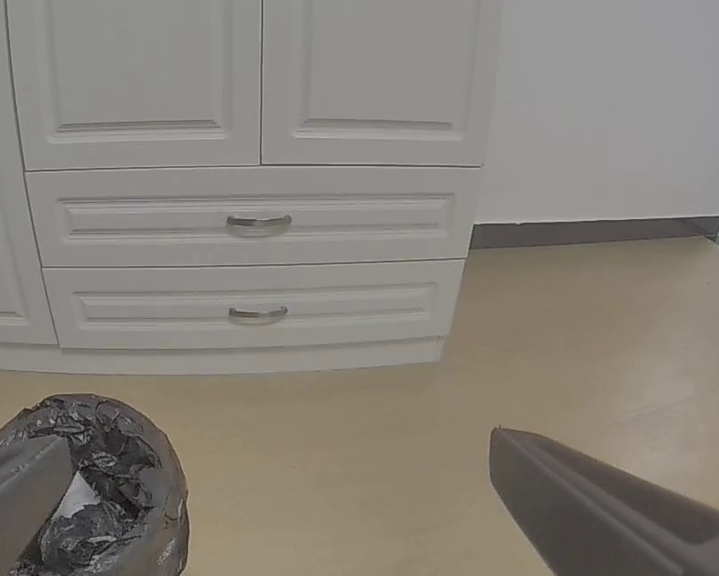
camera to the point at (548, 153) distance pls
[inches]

56.6 in, roughly.

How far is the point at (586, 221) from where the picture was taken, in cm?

It's roughly 164.2 cm from the lens.

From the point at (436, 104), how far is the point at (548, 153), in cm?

~88.0 cm

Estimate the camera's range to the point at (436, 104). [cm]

72.4 cm, roughly.

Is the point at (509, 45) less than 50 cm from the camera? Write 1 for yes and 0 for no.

0

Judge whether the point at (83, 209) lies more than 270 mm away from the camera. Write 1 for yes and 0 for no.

1

